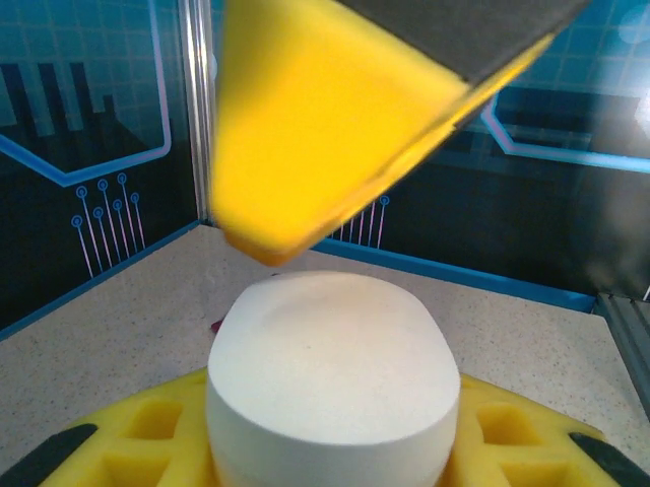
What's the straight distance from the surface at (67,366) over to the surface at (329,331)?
Best guess: 48.1 cm.
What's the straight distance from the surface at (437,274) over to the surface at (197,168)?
Best guess: 50.0 cm.
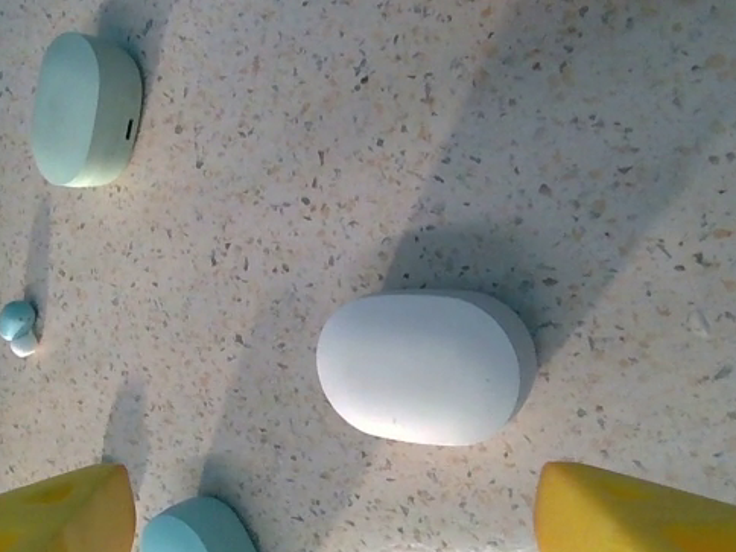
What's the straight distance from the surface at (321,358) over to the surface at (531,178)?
Best guess: 7.7 cm.
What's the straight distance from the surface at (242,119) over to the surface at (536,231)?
Best guess: 11.0 cm.
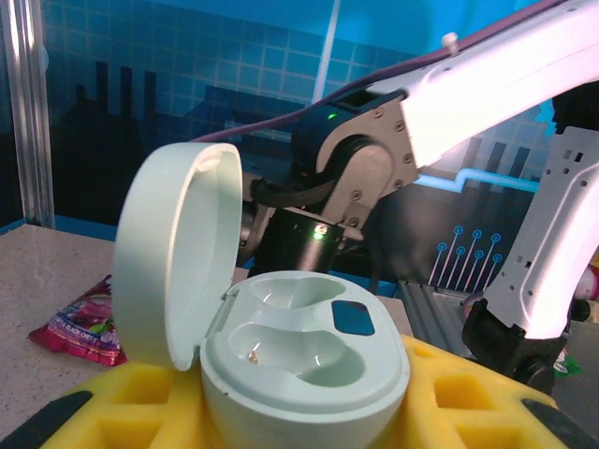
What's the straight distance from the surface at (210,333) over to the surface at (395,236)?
Best guess: 65.3 cm.
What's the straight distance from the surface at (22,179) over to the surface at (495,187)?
Best guess: 86.8 cm.
